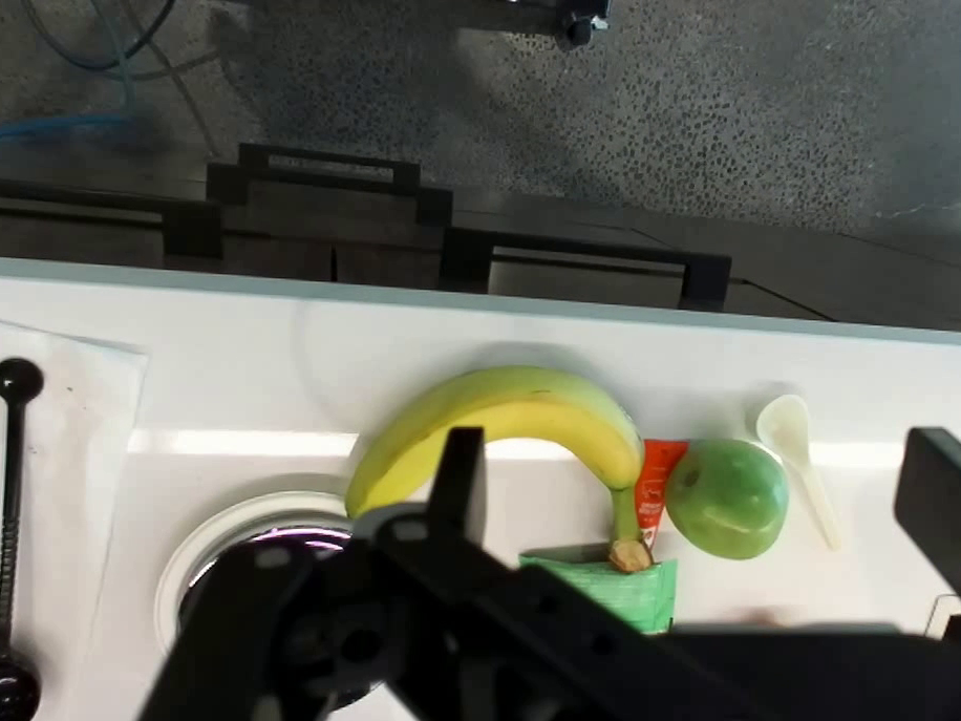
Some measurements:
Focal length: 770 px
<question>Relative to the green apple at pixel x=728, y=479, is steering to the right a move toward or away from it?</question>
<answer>toward</answer>
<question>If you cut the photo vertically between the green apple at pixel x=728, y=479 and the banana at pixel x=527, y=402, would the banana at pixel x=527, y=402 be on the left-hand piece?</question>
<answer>yes</answer>
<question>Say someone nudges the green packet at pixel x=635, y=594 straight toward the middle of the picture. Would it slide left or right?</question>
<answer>left</answer>
